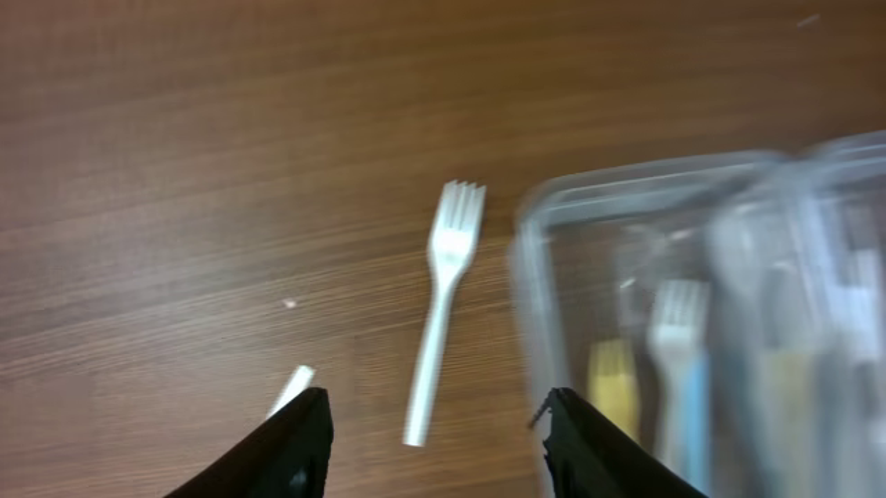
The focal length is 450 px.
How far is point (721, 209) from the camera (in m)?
0.301
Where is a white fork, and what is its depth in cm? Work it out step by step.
Position in the image: (460, 209)
Endpoints: (404, 436), (467, 184)
Apparent span = sqrt((467 - 404)^2 + (436 - 184)^2) = 260 px
Actual span ≈ 16.7 cm
Distance = focal length * actual span / apparent span = 450 * 16.7 / 260 = 28.9 cm
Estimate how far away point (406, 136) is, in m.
0.302
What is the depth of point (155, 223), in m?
0.290
